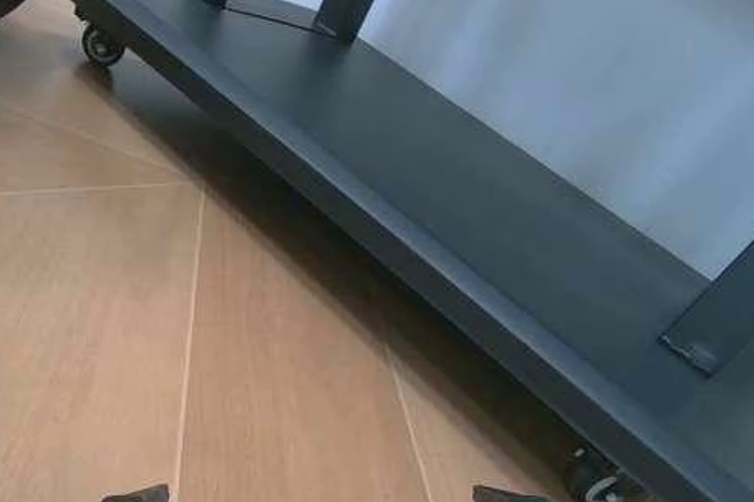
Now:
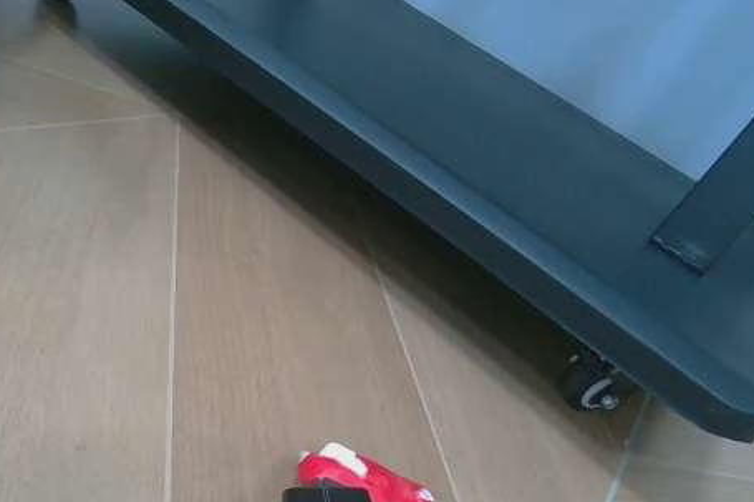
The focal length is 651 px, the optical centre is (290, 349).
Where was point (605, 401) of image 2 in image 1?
[609, 499]
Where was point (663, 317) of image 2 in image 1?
[671, 422]
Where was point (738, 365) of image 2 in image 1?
[745, 476]
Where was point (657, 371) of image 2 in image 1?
[663, 478]
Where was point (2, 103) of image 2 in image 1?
[36, 165]
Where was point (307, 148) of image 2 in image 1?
[326, 222]
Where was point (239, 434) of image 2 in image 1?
out of view
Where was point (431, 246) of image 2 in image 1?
[442, 326]
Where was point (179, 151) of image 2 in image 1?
[202, 220]
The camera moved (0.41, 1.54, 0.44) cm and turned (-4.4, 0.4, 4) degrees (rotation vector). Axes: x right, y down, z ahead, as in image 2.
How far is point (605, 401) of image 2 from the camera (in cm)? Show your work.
Match in image 1: (609, 499)
Lens distortion: small
With the camera's turn undone = (609, 499) rotated by (4.4, -0.4, -4) degrees = (607, 425)
Parallax in y = 425 - 401 = 24 px
Pixels from centre = 425 - 349 = 76 px
Depth = (focal length × move down - pixels from centre × move ahead) / parallax = (651 × 1.54 - 76 × 0.44) / 24 = (1002.54 - 33.44) / 24 = 969.1 / 24 = 40.4 cm
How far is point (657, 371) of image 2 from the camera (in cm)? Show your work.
Match in image 1: (663, 478)
Lens distortion: small
With the camera's turn undone = (663, 478) rotated by (4.4, -0.4, -4) degrees = (659, 401)
Parallax in y = 401 - 371 = 30 px
Pixels from centre = 401 - 349 = 52 px
Depth = (focal length × move down - pixels from centre × move ahead) / parallax = (651 × 1.54 - 52 × 0.44) / 30 = (1002.54 - 22.88) / 30 = 979.66 / 30 = 32.7 cm
